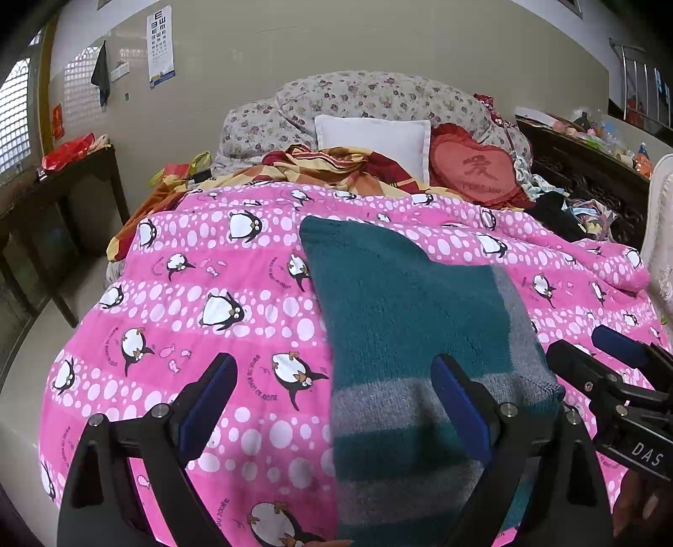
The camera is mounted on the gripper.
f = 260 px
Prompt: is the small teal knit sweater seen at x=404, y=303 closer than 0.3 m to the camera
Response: Yes.

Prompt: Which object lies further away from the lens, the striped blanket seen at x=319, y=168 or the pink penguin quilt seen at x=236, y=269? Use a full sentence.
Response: Ranking the striped blanket seen at x=319, y=168 and the pink penguin quilt seen at x=236, y=269 by depth, the farther comes out as the striped blanket.

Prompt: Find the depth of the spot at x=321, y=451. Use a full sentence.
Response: The spot at x=321, y=451 lies at roughly 0.158 m from the camera.

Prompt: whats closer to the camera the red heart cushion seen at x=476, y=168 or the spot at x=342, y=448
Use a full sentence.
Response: Comparing how far the red heart cushion seen at x=476, y=168 and the spot at x=342, y=448 are from the camera, the nearer is the spot at x=342, y=448.

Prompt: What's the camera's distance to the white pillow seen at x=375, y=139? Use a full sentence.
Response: The white pillow seen at x=375, y=139 is at a depth of 0.747 m.

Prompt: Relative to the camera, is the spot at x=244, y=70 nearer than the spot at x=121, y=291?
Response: No.

